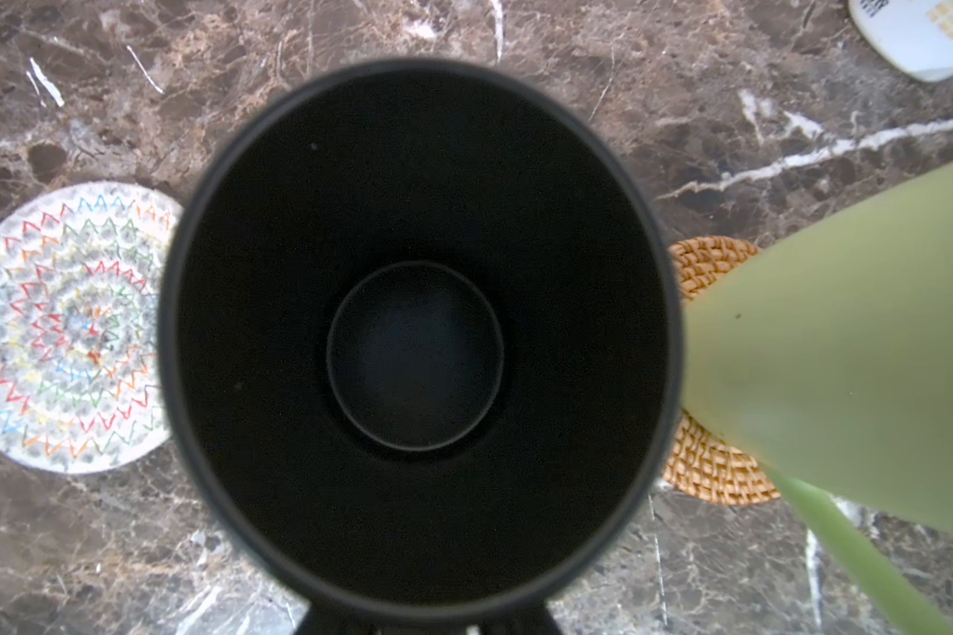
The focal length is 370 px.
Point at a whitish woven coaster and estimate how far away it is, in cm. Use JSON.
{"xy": [57, 330], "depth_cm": 14.6}
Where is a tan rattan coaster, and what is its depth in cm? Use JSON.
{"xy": [716, 466], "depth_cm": 15.4}
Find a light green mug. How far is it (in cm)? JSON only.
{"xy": [819, 347], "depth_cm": 8.9}
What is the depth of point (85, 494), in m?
0.145
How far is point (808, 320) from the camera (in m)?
0.092
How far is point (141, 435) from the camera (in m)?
0.140
